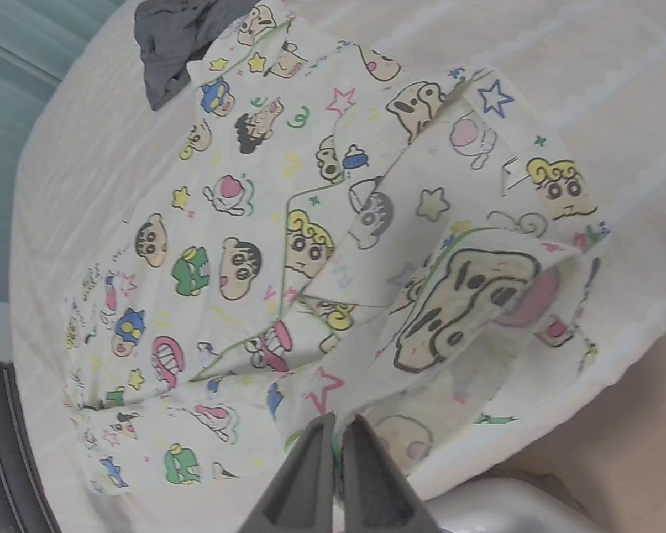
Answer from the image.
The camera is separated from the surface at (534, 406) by 4.7 inches.
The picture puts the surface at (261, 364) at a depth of 8.1 inches.
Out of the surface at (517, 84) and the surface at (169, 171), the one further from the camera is the surface at (169, 171).
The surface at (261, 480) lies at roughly 7.8 inches from the camera.
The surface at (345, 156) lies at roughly 8.0 inches from the camera.
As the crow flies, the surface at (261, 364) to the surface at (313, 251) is 3.7 inches.
